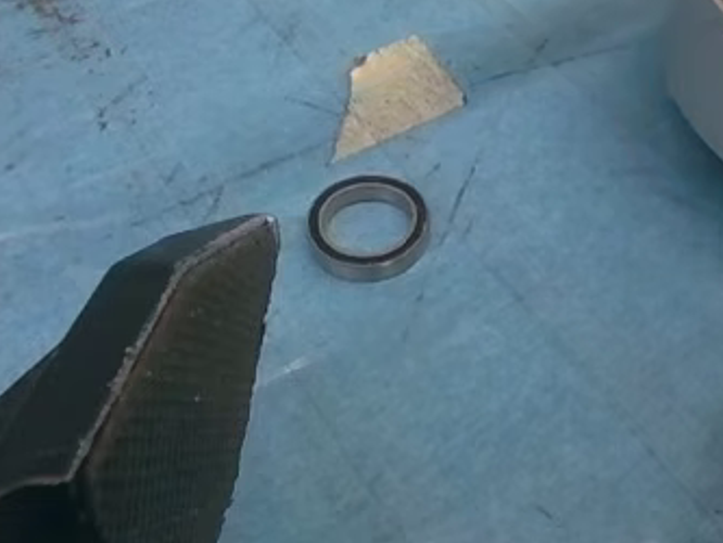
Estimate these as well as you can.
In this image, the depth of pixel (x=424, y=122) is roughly 16.0 centimetres.
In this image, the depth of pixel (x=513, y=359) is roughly 12.6 centimetres.
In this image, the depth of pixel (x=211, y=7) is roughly 18.9 centimetres.
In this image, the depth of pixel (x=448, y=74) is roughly 16.8 centimetres.
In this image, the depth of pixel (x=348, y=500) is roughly 11.6 centimetres.
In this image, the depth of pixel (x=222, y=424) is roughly 9.0 centimetres.
